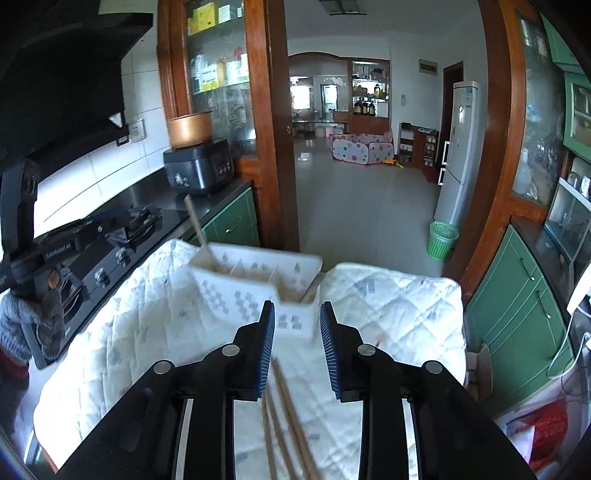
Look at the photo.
Input: What is the Euclidean distance between the surface at (185, 285) and the surface at (338, 116) in centimetres?
Output: 492.2 centimeters
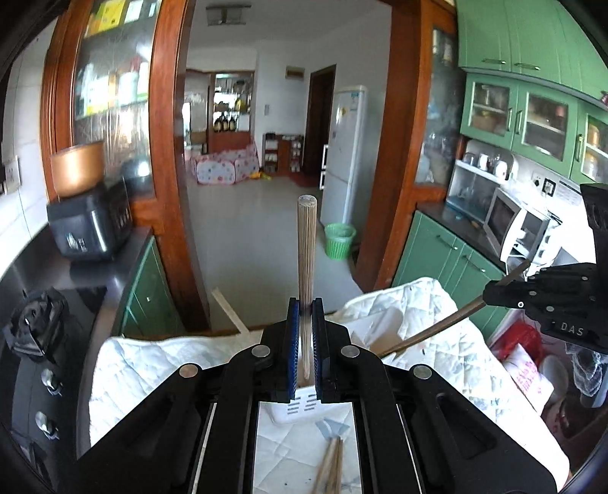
Input: What is the Euclidean distance between the surface at (309, 142) and the surface at (486, 205) in centimetres?
Output: 356.9 centimeters
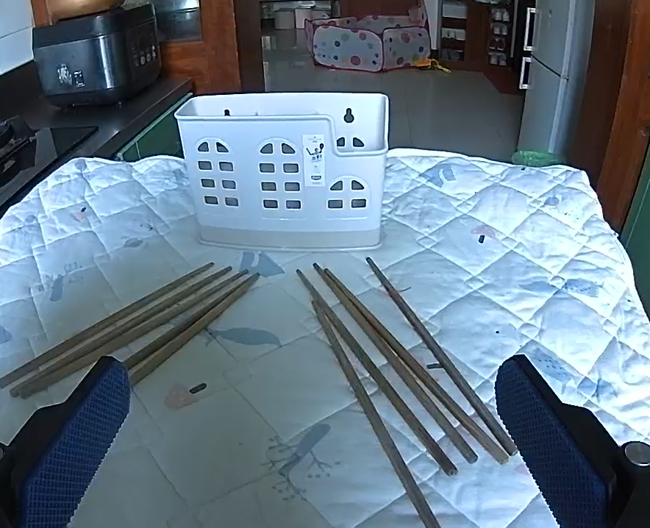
Input: What is the Euclidean distance between the surface at (449, 19) and the surface at (529, 48) in centimetres?
Output: 219.3 centimeters
